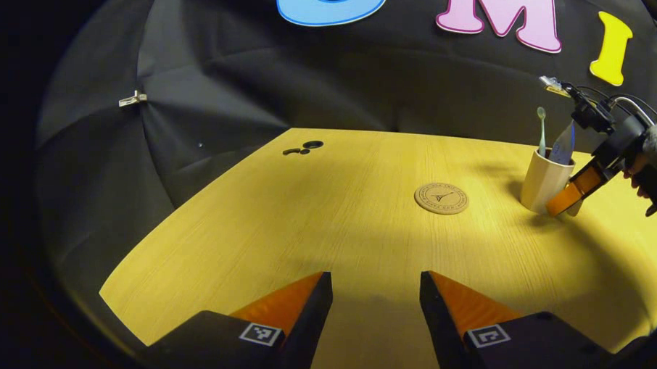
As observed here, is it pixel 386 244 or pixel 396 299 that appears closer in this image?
pixel 396 299

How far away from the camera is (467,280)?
19.5cm

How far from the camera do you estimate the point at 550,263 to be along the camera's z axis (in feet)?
0.565

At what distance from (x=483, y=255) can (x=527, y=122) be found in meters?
0.504

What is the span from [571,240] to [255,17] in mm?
870

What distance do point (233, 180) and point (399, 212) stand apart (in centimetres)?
33.4

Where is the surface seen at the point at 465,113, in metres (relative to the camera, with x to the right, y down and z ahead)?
(0.348, -0.211, 0.497)

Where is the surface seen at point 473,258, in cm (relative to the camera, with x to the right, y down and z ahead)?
(16.4, 10.2, 22.0)

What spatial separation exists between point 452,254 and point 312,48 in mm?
586

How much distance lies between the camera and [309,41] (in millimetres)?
484

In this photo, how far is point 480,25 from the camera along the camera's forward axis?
323 mm

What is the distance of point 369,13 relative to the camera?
389 mm

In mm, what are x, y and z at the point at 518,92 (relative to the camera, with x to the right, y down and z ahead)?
(465, -268, 394)

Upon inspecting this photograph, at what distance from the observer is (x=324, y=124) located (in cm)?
65.9

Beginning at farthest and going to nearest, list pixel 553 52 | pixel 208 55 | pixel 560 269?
pixel 208 55
pixel 553 52
pixel 560 269

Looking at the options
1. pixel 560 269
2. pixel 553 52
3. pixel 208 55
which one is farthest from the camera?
pixel 208 55

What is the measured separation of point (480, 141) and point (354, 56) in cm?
42.8

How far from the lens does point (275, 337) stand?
75mm

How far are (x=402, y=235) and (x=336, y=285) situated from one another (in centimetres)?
11.3

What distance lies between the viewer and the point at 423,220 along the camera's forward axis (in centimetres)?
29.5

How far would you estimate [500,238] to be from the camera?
0.771 ft

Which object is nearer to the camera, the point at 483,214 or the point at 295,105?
the point at 483,214

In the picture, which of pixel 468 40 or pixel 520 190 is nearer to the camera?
pixel 520 190
